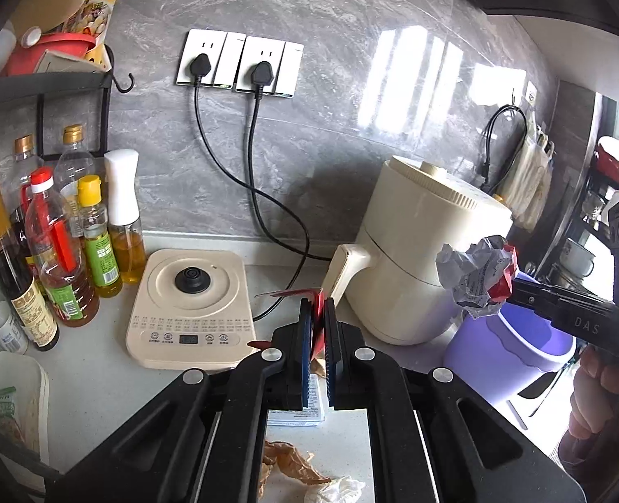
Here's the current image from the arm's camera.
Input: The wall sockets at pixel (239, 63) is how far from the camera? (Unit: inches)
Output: Roughly 11.0 inches from the viewpoint.
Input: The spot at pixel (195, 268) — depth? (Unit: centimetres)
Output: About 35.7 centimetres.
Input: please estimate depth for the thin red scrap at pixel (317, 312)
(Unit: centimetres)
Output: It's roughly 11.9 centimetres from the lens.
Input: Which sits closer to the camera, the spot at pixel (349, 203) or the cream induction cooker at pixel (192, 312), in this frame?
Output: Should be the cream induction cooker at pixel (192, 312).
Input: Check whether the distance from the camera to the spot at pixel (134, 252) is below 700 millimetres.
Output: Yes.
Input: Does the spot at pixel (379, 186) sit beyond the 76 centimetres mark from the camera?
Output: No.
